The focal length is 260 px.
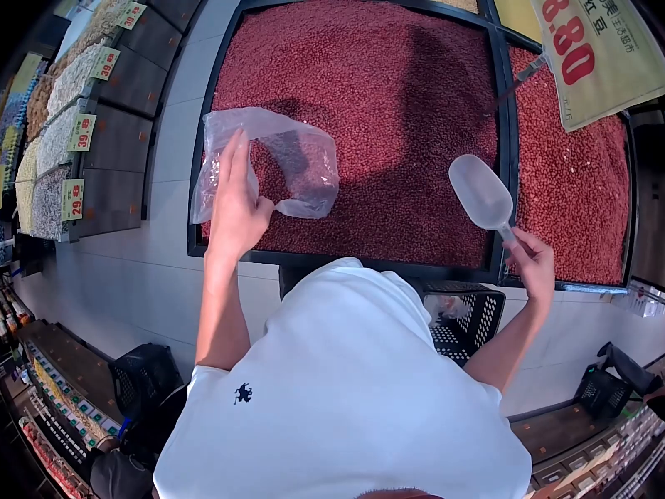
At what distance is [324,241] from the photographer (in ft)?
1.870

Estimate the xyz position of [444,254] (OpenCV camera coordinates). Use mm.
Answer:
(265, 10, 564)

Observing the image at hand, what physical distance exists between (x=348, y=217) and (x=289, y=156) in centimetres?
17.5

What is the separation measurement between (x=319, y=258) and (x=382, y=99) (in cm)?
37.2

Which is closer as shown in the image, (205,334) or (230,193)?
(230,193)

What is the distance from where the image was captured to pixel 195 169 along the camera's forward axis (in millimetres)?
570

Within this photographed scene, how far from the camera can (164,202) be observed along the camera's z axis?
172.0 cm

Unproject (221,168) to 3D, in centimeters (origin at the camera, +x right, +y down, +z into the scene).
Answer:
(-14.5, -10.7, 29.9)

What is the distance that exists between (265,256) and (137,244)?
6.739ft

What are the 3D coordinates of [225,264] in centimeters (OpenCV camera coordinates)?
(-13.4, 1.7, 30.1)

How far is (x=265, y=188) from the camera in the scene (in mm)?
517

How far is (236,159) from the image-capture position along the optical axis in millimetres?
297

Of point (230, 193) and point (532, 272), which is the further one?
point (532, 272)

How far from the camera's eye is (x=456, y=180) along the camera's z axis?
47.0 centimetres

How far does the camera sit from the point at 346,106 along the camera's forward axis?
1.385 ft

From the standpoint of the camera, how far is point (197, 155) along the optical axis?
0.570m

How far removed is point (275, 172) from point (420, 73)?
39.5cm

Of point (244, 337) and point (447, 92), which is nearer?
point (244, 337)

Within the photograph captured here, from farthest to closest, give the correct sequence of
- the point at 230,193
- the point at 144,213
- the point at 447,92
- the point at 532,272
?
1. the point at 144,213
2. the point at 447,92
3. the point at 532,272
4. the point at 230,193

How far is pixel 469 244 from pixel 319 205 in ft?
1.229

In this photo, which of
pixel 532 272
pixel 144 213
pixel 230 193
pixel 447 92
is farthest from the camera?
pixel 144 213

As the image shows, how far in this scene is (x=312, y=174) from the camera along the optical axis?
48.7cm

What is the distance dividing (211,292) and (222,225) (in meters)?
0.094
